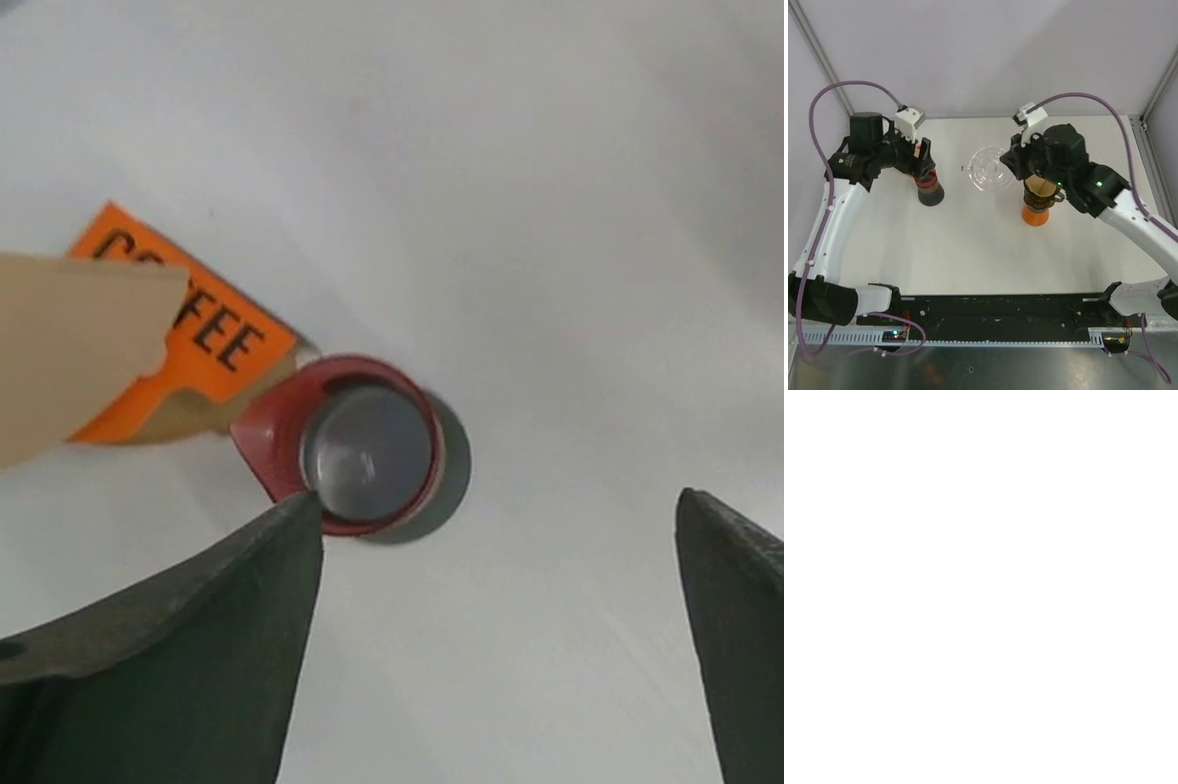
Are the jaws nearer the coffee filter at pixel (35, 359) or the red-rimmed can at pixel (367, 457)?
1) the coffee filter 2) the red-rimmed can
2) the red-rimmed can

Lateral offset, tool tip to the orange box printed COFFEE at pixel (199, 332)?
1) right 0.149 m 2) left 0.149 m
2) left 0.149 m

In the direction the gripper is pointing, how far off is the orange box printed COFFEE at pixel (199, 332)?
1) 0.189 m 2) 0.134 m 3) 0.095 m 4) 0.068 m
1) 0.189 m

